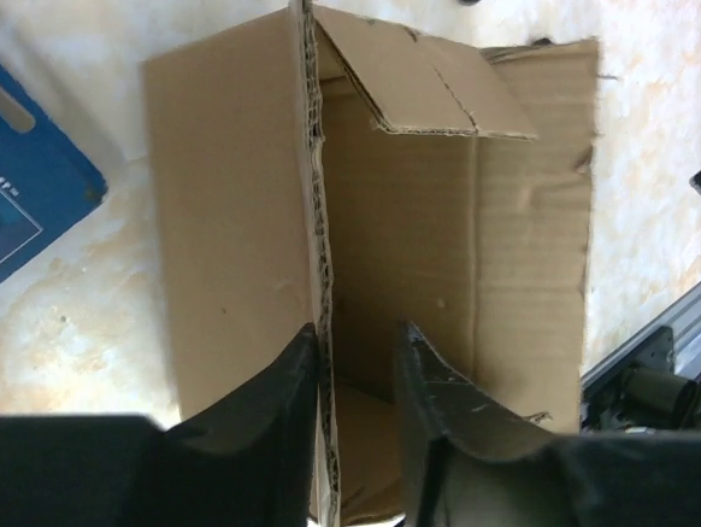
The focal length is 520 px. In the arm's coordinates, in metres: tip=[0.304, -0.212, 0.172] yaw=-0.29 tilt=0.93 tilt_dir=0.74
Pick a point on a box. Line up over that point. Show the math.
Box: at (370, 192)
Going straight down, the gripper lands at: (286, 308)
Gap right in the image ≈ 0.072 m
Gap up in the image ≈ 0.043 m
Image right, in the arm's axes = (cos(yaw), sin(yaw)) = (cos(-0.29), sin(-0.29)) = (0.958, -0.286)
Image up, in the arm's axes = (-sin(yaw), cos(yaw)) = (0.286, 0.958)
Move = gap right × image right + gap up × image up = 0.072 × (0.958, -0.286) + 0.043 × (0.286, 0.958) = (0.081, 0.021) m
Target = tip + move = (0.304, -0.212) + (0.081, 0.021) = (0.385, -0.191) m
Length of the move = √(0.081² + 0.021²) = 0.084 m
Already lined up (within 0.02 m)? 0.084 ≥ 0.02, so no
